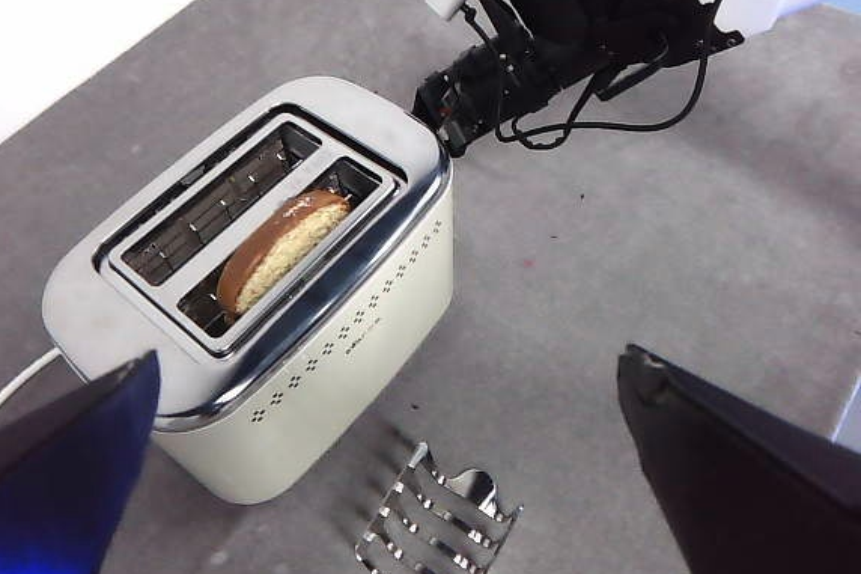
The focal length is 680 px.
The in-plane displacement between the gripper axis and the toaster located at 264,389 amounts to 2.7 inches to the left and 5.3 inches down.
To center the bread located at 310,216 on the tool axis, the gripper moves 1.9 inches to the left and 2.4 inches down.
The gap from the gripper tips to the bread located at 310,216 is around 11.1 inches.
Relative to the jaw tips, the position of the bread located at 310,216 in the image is higher.
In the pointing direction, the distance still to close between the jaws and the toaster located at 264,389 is 7.9 inches.
